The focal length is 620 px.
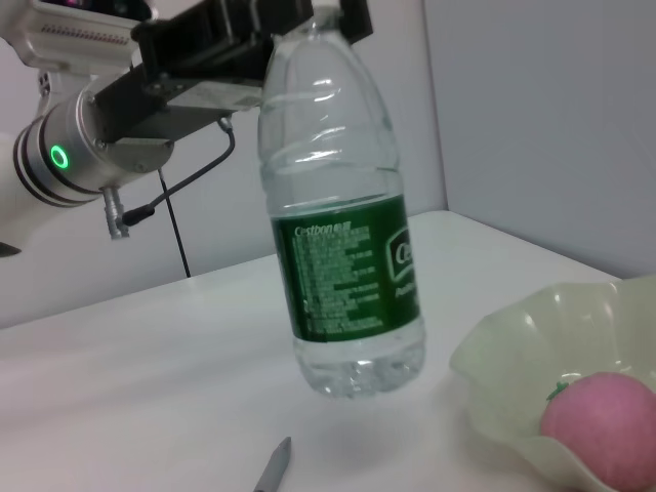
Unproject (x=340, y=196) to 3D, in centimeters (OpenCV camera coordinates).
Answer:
(0.3, -2.1, 25.5)

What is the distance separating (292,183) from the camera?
0.260m

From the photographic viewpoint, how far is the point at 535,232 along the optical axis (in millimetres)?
687

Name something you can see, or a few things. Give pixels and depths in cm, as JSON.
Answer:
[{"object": "bottle", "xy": [350, 236], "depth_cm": 25.6}]

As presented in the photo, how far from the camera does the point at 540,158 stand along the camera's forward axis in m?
0.646

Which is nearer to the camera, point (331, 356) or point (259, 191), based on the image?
point (331, 356)

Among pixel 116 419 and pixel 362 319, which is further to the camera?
pixel 116 419

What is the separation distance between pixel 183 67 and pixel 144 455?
0.292m

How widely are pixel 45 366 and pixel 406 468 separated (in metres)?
0.383

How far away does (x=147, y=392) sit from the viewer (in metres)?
0.517

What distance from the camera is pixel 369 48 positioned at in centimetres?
77.0

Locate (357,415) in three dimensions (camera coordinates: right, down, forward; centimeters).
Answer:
(1.6, 11.8, 43.8)

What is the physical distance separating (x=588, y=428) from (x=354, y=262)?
15.7 cm

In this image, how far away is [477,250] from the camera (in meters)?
0.694

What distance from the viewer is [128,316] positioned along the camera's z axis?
677 mm

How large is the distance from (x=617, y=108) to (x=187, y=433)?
17.37 inches

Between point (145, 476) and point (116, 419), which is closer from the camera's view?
point (145, 476)

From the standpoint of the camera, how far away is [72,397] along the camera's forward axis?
529 millimetres
